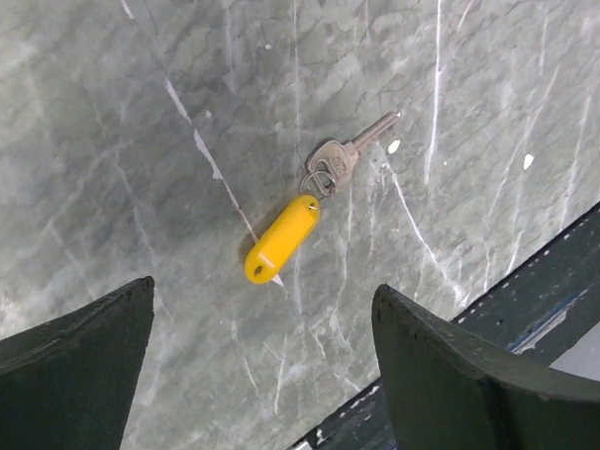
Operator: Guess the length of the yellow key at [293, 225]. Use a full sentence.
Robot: The span of the yellow key at [293, 225] along its longest direction is 4.9 centimetres.
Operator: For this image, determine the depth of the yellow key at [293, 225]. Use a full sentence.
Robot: The yellow key at [293, 225] lies at roughly 19.6 centimetres from the camera.
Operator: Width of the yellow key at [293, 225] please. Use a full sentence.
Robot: The yellow key at [293, 225] is approximately 1.5 centimetres in width.
